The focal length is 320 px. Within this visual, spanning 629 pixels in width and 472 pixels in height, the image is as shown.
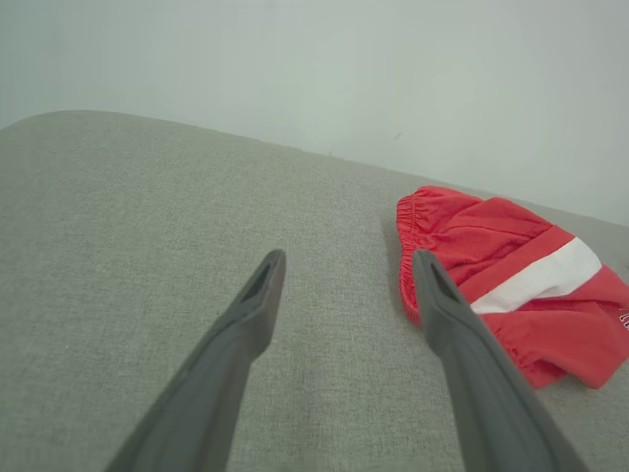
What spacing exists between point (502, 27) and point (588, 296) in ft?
1.584

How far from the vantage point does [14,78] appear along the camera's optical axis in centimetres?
54.3

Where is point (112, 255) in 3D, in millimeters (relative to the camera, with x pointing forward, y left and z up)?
(224, 134, -13)

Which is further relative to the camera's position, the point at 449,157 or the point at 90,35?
the point at 449,157

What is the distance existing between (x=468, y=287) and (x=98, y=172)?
328 millimetres

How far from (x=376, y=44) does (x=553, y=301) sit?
0.468m

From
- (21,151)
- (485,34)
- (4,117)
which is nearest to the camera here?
(21,151)

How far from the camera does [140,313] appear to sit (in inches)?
7.73

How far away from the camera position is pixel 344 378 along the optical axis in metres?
0.190

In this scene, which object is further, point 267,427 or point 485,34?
point 485,34

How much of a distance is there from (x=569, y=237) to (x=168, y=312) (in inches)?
13.10

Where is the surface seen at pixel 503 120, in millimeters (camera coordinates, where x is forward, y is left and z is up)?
(584, -370, 226)

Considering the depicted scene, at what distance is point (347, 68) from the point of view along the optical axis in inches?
20.89

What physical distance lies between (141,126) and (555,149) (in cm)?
75.2

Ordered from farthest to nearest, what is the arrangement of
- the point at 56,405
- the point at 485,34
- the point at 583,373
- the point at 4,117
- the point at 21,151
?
the point at 4,117, the point at 485,34, the point at 21,151, the point at 583,373, the point at 56,405

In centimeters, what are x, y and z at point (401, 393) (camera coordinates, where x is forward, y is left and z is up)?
(19.0, -5.2, -9.4)

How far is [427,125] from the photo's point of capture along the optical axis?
1.938 feet

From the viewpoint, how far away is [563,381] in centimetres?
22.0

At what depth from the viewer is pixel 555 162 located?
63.8cm

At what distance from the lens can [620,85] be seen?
0.541 meters

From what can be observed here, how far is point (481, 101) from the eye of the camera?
0.562m

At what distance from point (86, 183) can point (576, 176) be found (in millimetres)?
875

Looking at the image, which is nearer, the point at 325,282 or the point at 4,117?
the point at 325,282
